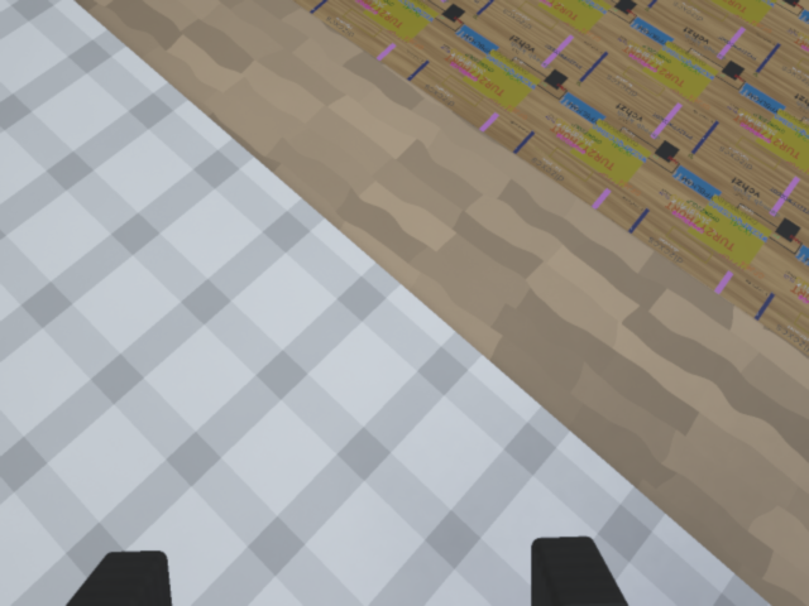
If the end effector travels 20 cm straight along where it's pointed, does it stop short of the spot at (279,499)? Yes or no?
No.
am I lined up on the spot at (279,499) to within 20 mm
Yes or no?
No.
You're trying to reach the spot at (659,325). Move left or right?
Right.
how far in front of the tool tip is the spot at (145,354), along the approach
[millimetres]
111 mm.
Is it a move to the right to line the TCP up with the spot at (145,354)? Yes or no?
No.
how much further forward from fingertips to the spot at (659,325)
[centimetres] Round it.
12 cm.
